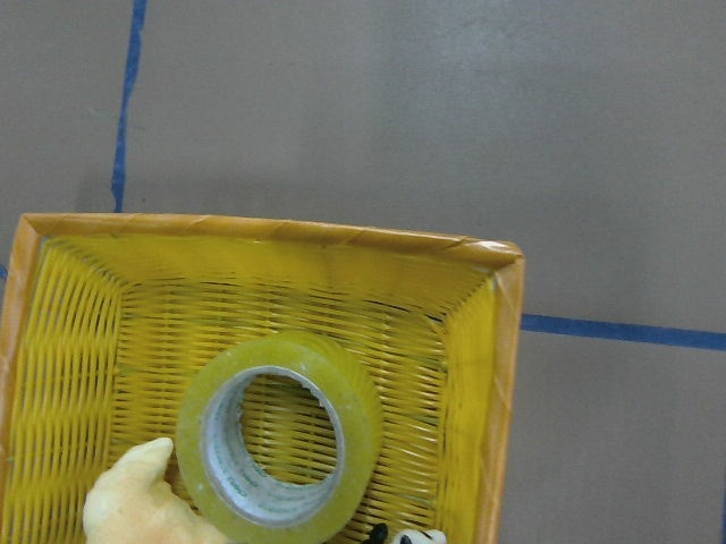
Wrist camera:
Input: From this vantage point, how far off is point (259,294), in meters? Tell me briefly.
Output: Seen from the camera, point (259,294) lies at a depth of 0.337 meters.
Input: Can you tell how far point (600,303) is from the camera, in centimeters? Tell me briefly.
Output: Looking through the camera, point (600,303) is about 31.7 centimeters away.
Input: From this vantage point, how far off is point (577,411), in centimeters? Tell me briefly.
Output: Measured from the camera, point (577,411) is 31.5 centimeters away.
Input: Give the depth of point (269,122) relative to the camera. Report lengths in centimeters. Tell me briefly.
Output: Measured from the camera, point (269,122) is 35.4 centimeters away.
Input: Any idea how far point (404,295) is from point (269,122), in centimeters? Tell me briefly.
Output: Going straight from point (404,295) to point (269,122) covers 15.0 centimeters.
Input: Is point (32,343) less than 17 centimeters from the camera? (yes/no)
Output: No.
